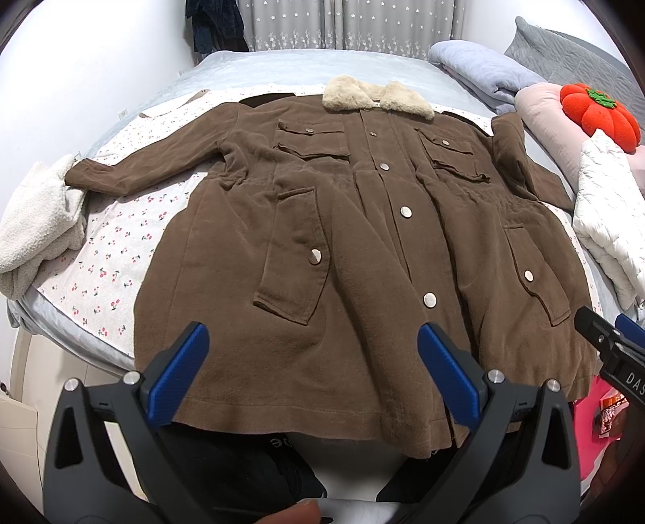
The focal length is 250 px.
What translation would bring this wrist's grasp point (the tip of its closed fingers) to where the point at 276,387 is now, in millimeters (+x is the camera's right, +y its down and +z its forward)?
(-26, 62, 35)

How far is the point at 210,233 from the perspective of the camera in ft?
0.737

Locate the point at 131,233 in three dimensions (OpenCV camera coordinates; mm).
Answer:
(-268, -36, 298)

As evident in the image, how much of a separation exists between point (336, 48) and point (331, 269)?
2561mm

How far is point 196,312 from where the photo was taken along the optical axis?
0.178 metres

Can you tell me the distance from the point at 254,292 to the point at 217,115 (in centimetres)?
45.0

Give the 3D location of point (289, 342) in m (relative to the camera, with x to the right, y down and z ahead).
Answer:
(-0.018, 0.066, 0.187)

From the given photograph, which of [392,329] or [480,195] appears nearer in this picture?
[392,329]

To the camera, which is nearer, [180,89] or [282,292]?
[282,292]

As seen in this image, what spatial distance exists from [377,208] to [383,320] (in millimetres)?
147

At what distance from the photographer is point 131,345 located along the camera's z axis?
21.0 cm

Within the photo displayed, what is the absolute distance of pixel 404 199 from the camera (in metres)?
0.293

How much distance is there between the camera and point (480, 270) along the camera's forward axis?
0.228 metres

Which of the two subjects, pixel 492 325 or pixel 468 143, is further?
pixel 468 143

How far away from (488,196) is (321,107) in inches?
14.73

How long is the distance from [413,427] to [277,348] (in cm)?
12.0

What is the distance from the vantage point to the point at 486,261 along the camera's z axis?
22.9 cm

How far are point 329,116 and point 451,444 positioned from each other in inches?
21.55

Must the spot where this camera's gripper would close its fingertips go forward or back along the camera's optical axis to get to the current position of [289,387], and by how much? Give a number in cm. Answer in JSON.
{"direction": "forward", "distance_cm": 3.7}

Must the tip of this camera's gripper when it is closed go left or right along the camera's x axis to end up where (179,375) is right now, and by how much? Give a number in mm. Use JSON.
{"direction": "left", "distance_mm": 49}

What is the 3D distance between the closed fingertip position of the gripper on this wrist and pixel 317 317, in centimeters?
7.7

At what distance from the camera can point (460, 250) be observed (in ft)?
0.816

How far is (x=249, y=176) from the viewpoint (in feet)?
1.097

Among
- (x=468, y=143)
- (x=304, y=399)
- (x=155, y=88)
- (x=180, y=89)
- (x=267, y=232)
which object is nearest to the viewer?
(x=304, y=399)

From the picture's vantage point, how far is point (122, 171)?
388 mm

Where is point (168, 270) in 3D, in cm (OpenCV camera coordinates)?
(-12.4, 1.0, 19.0)

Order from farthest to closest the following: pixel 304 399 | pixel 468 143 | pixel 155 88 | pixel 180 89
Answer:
pixel 155 88, pixel 180 89, pixel 468 143, pixel 304 399
